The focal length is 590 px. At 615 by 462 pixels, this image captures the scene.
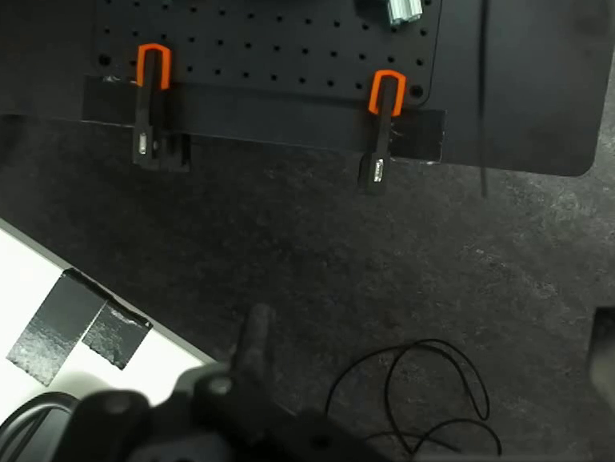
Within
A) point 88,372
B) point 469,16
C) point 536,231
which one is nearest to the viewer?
point 469,16

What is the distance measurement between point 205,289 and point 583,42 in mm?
1020

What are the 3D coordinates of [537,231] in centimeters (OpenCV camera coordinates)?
(51.5, 0.2, 130.5)

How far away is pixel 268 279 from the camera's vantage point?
1.35m

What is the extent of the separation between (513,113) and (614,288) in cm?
95.6

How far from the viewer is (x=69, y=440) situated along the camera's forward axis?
97 millimetres

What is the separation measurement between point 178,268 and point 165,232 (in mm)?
89

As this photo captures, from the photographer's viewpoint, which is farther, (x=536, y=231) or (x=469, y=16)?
(x=536, y=231)

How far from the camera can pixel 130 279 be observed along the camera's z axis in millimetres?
1379

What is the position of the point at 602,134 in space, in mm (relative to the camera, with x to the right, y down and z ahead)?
(644, -211, 1278)

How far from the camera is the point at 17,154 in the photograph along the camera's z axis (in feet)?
4.50

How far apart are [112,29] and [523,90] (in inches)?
14.62

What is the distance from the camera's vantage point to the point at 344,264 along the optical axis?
133.7cm

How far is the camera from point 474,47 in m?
0.52

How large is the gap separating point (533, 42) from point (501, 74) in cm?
3.9

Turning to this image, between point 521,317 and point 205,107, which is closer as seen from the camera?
point 205,107

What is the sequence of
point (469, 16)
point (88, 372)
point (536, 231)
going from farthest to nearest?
point (536, 231) > point (88, 372) > point (469, 16)

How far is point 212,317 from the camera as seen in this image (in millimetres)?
1371

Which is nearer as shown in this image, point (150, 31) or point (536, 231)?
point (150, 31)

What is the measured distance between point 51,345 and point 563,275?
1109 millimetres

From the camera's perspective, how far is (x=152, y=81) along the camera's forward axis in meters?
0.51

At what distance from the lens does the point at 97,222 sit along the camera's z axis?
1372 mm

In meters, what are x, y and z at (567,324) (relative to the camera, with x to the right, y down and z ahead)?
(0.591, 0.214, 1.320)
